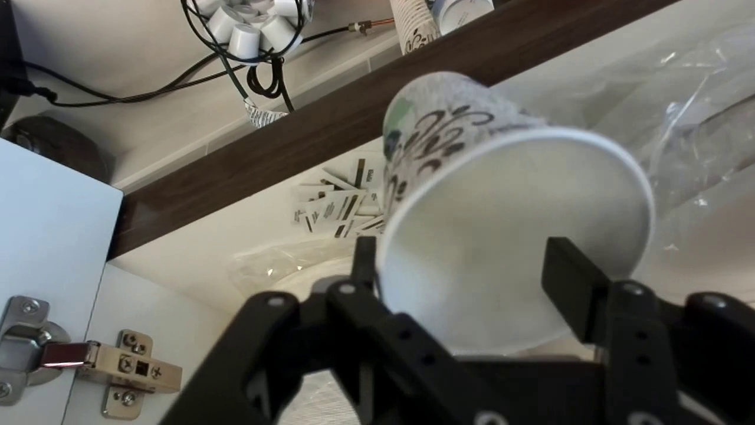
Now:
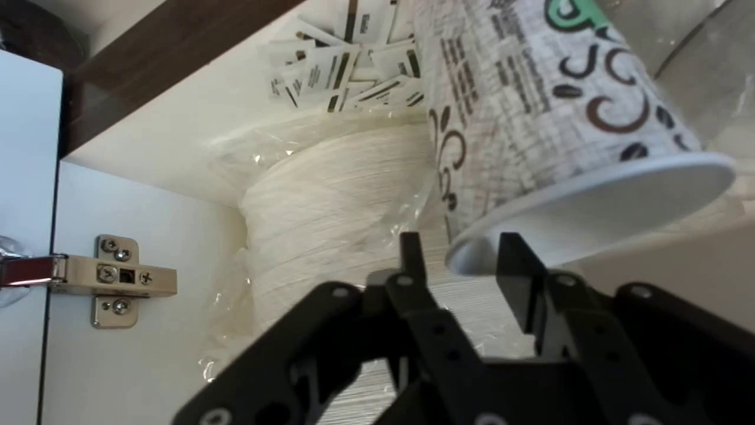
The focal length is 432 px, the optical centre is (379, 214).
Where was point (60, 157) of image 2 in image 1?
[107, 260]
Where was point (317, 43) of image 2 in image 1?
[335, 188]
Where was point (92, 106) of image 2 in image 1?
[141, 221]
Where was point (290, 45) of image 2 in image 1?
[315, 187]
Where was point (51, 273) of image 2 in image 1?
[85, 357]
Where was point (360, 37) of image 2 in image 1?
[366, 184]
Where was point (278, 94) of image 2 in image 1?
[298, 221]
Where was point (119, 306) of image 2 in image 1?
[127, 397]
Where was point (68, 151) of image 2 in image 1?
[115, 255]
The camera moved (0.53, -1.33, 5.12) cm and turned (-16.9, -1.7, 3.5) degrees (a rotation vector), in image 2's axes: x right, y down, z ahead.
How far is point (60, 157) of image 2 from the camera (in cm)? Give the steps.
In image 1: (107, 260)
Lens distortion: small
Corrected for the turn = (107, 260) rotated by (16.9, 1.7, -3.5) degrees = (122, 148)
Shift in x = 122 - 60 = 62 px
Pixels from centre = 122 - 379 = -257 px
Depth = (focal length * move right - pixels from centre * move ahead) / shift = (432 * 0.53 - (-257) * 5.12) / 62 = (228.96 - (-1315.84)) / 62 = 1544.8 / 62 = 24.9 cm
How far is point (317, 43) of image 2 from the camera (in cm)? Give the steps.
In image 1: (335, 188)
Lens distortion: small
Corrected for the turn = (335, 188) rotated by (16.9, 1.7, -3.5) degrees = (340, 57)
Shift in x = 340 - 317 = 23 px
Pixels from centre = 340 - 379 = -39 px
Depth = (focal length * move right - pixels from centre * move ahead) / shift = (432 * 0.53 - (-39) * 5.12) / 23 = (228.96 - (-199.68)) / 23 = 428.64 / 23 = 18.6 cm
